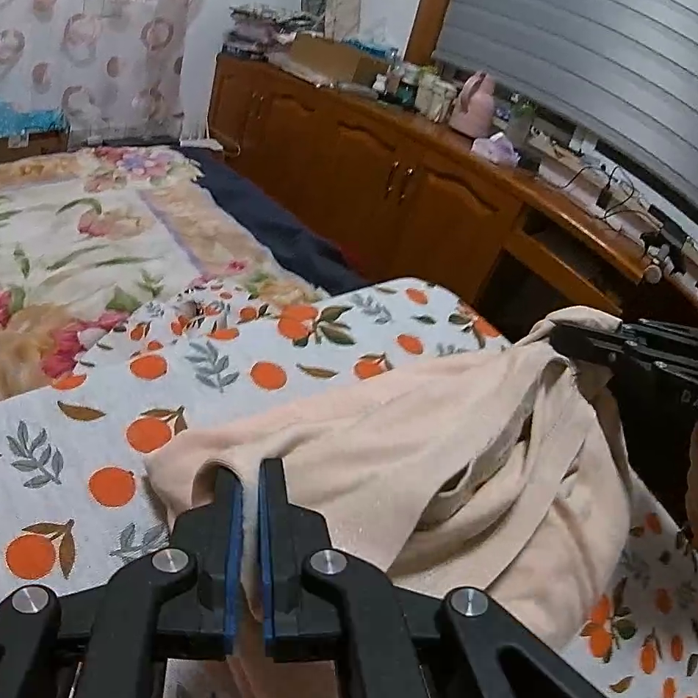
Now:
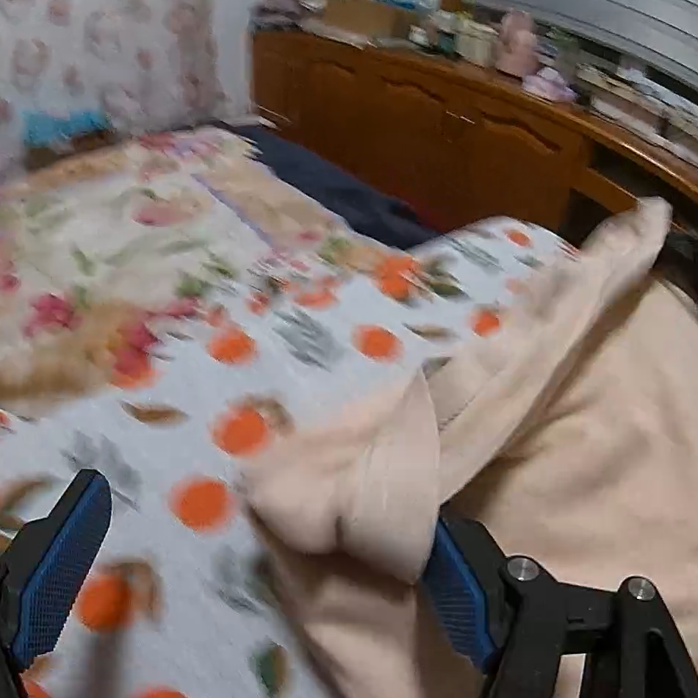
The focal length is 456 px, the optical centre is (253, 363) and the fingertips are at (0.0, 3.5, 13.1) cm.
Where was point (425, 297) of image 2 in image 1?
[319, 342]
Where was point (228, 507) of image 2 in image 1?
[133, 490]
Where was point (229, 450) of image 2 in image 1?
[137, 446]
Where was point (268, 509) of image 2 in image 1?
[162, 492]
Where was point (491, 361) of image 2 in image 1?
[364, 403]
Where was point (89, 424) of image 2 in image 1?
[25, 413]
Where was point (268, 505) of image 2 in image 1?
[162, 489]
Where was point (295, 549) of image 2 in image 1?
[181, 524]
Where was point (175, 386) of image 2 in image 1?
[96, 389]
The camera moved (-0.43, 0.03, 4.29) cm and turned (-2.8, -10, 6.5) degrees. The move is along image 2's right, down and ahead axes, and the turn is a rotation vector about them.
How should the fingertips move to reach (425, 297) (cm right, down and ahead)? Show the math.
Same point in image 1: (319, 342)
Lens distortion: too large to triangulate
Estimated depth: about 21.7 cm
Right of the camera: about 8.7 cm
Down from the camera: about -3.3 cm
From the fingertips = (right, down, depth) - fingertips = (8.7, -3.3, 21.7) - (0.0, 3.5, 13.1) = (8.7, -6.8, 8.6) cm
Between the fingers? no
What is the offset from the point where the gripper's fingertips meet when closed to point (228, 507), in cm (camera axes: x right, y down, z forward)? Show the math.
Same point in image 1: (133, 490)
Lens distortion: too large to triangulate
Estimated depth: about 14.5 cm
Right of the camera = (x - centre x) * depth / focal length = (228 - 253) * 14.5 / 456 = -0.8 cm
Down from the camera = (y - centre y) * depth / focal length = (507 - 363) * 14.5 / 456 = 4.6 cm
From the fingertips = (right, down, depth) - fingertips = (-0.8, 4.6, 14.5) - (0.0, 3.5, 13.1) = (-0.8, 1.1, 1.4) cm
Between the fingers? maybe
